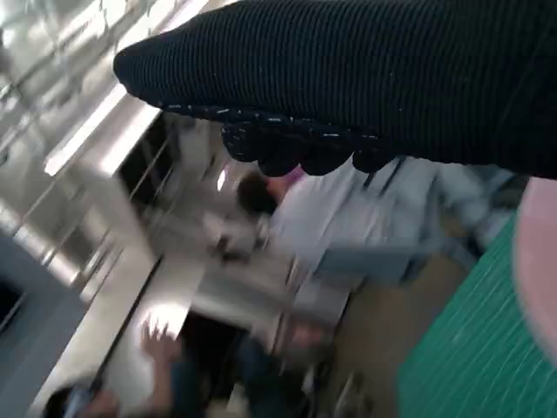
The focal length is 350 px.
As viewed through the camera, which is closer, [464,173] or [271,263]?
[464,173]

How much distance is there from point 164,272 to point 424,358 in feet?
14.764

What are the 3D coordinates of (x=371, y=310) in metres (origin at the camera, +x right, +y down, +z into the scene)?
(0.896, 0.983, 3.342)

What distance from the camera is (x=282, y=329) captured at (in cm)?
426.0

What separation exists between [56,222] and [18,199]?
0.576 metres

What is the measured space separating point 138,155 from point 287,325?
9.058 ft

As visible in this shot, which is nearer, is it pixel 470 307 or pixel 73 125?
pixel 470 307

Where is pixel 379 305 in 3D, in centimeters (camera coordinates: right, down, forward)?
(92.6, 88.2, 316.0)

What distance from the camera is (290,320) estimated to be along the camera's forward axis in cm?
431.2

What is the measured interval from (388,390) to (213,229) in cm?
226.3

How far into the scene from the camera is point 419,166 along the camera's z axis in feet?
4.812

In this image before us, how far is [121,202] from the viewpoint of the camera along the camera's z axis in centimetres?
348.9

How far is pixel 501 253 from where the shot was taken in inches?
16.21

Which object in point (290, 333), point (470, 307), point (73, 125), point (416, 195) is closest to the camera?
point (470, 307)

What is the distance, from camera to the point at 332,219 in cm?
139.5

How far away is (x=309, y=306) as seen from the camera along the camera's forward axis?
4188 mm

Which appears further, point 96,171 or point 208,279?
point 208,279

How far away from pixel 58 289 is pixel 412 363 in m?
3.417

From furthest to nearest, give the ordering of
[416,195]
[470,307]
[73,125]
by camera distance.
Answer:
[73,125] → [416,195] → [470,307]

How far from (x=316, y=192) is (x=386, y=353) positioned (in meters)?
1.795

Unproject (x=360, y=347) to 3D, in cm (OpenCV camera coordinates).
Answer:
(76.6, 128.3, 321.5)

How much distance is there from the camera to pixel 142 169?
444.5cm

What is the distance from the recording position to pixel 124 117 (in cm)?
333.3
